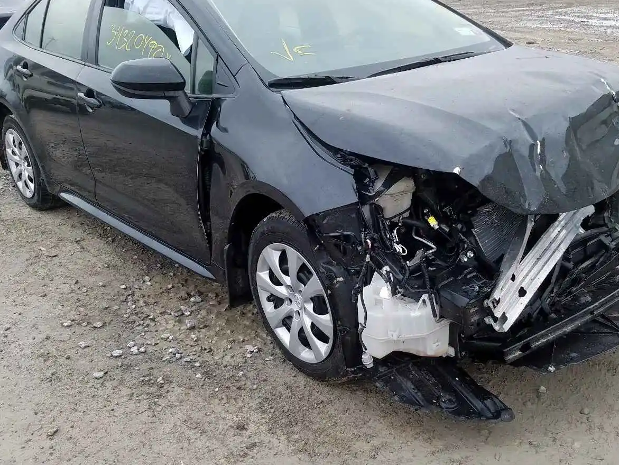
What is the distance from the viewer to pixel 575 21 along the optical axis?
1491cm

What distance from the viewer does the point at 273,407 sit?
292 cm

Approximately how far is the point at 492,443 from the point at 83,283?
110 inches

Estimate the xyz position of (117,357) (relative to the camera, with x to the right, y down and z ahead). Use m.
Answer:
(-1.01, 0.66, 3.39)

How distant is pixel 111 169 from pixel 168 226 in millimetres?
640

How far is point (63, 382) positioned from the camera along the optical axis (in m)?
3.22

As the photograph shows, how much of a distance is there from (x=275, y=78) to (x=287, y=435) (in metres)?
1.60

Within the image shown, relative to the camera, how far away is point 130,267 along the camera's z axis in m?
4.38

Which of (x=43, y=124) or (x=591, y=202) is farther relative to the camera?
(x=43, y=124)

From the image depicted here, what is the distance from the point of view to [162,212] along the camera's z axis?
3636 mm

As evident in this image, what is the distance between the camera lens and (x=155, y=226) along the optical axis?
3.77 metres

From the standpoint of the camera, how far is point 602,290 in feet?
9.15

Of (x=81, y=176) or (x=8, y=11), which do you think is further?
(x=8, y=11)

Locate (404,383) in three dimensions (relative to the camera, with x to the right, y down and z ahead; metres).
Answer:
(0.39, 0.62, 2.63)

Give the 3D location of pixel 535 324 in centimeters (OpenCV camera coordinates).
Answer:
(95, 39, 263)

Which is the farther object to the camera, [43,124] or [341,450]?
[43,124]

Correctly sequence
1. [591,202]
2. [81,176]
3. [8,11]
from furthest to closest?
[8,11] > [81,176] > [591,202]

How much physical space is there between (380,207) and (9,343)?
229 cm

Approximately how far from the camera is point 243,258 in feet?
10.7

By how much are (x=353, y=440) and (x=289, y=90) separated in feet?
5.12

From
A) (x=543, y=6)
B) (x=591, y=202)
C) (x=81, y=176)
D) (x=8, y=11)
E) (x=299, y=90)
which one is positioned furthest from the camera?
(x=543, y=6)

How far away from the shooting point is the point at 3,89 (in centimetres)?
511

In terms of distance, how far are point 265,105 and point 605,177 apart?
1.46 metres
